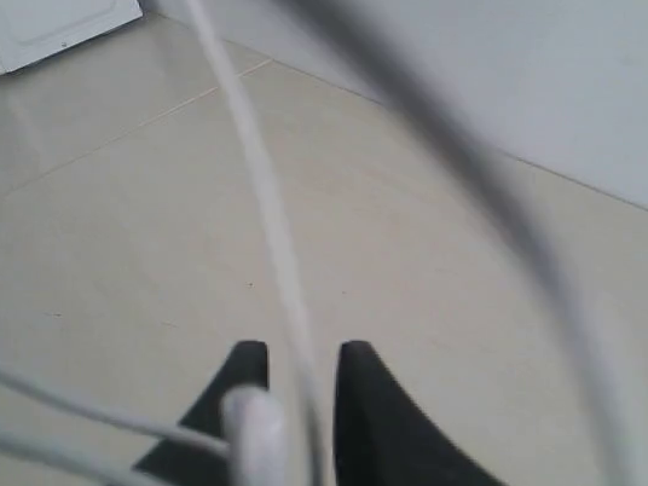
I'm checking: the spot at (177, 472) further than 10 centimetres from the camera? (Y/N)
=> N
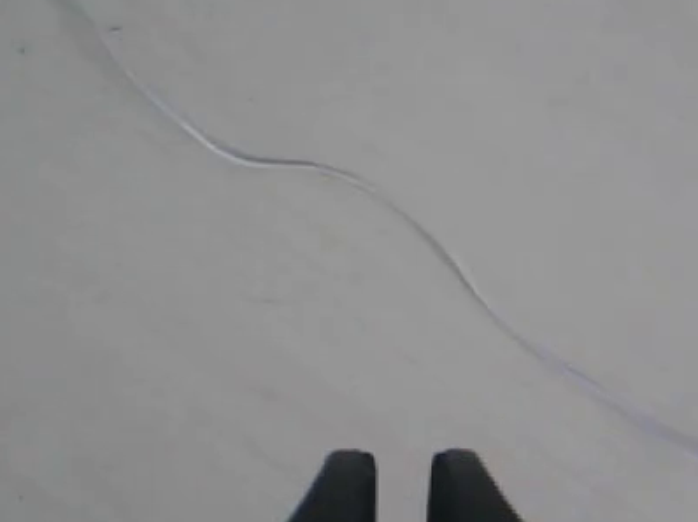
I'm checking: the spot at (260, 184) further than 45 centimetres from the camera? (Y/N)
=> N
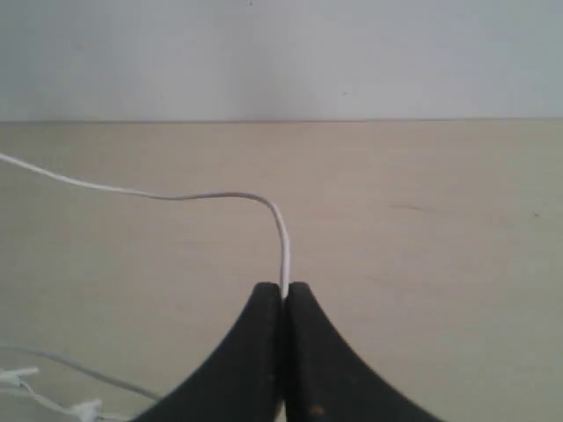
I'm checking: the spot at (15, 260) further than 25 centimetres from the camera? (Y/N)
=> Y
